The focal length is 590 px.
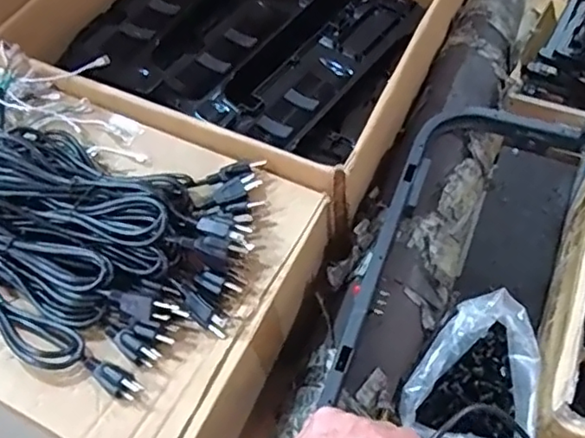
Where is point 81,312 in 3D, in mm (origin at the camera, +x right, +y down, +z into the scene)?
(-219, 97, 625)

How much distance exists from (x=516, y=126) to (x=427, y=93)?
149mm

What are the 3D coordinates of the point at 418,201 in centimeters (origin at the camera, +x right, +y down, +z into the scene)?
(15.3, -2.1, 71.0)

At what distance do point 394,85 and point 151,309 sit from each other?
389 millimetres

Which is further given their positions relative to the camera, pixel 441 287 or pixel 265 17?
pixel 265 17

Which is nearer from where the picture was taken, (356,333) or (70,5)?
(356,333)

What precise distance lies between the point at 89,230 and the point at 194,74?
0.365m

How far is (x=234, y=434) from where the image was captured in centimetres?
65.3

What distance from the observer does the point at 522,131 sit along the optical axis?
726 mm

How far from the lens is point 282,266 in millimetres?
629

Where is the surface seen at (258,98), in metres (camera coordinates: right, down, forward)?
(-0.052, -0.187, 0.904)

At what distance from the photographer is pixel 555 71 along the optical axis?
1769mm

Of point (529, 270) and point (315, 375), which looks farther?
point (529, 270)

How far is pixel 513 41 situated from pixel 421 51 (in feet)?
0.580

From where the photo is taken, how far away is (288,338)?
27.81 inches

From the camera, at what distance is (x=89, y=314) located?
623 mm

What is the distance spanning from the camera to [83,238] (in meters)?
0.646

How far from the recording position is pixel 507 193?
95.2 centimetres

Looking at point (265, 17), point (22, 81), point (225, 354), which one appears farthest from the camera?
point (265, 17)

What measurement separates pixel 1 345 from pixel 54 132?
26.9 centimetres

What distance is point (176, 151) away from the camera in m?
0.723

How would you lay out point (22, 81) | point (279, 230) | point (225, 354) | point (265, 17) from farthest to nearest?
point (265, 17), point (22, 81), point (279, 230), point (225, 354)

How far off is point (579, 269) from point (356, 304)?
26.9 centimetres
